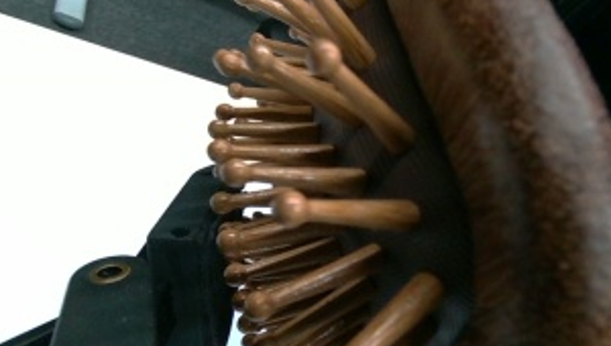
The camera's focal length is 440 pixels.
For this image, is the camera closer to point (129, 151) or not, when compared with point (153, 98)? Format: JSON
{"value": true}
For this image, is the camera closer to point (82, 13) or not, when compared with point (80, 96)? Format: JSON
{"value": false}
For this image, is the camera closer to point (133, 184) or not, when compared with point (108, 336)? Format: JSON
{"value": false}
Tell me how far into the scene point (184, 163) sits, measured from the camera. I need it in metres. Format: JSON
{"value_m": 0.279}
